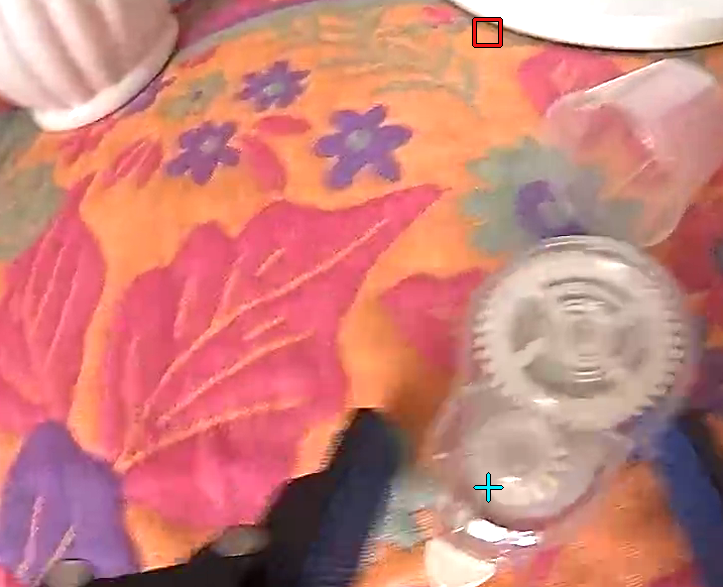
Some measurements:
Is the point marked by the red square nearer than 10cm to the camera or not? no
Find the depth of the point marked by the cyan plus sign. 10.3cm
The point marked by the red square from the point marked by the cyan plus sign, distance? 15.4cm
